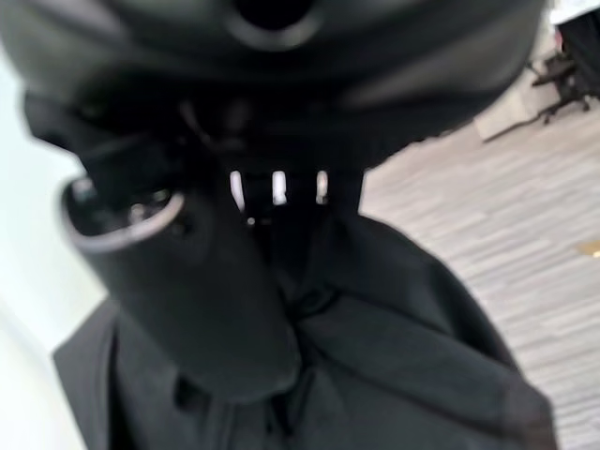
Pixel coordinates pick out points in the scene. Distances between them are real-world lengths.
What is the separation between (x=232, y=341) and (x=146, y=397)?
39 mm

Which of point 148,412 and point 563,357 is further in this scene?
point 563,357

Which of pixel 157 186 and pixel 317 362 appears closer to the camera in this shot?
pixel 157 186

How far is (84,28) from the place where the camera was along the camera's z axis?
0.05m

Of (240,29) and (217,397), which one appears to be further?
(217,397)

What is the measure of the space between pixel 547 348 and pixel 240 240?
110.8 centimetres

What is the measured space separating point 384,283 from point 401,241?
1.8 centimetres

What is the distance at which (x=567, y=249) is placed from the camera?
1.12 metres

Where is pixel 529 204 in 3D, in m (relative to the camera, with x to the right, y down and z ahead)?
(1.328, -0.169, 1.615)

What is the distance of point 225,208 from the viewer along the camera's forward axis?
66 mm

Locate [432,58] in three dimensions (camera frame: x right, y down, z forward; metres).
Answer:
(0.024, -0.031, 0.051)

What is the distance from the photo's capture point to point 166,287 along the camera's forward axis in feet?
0.21

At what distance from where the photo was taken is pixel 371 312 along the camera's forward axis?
0.276ft

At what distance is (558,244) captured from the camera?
46.58 inches

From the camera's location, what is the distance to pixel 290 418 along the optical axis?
85mm

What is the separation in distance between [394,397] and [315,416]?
23 millimetres

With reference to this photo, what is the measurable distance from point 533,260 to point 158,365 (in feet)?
4.97

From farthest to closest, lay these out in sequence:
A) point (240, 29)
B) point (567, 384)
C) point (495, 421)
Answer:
point (567, 384), point (495, 421), point (240, 29)

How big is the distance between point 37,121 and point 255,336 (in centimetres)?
6.9

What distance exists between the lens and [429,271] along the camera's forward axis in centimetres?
9.3

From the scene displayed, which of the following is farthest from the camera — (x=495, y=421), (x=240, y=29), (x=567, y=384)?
(x=567, y=384)

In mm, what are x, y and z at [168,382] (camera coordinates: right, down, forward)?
(-39, 45, 85)

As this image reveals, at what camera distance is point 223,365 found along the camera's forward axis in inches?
3.04
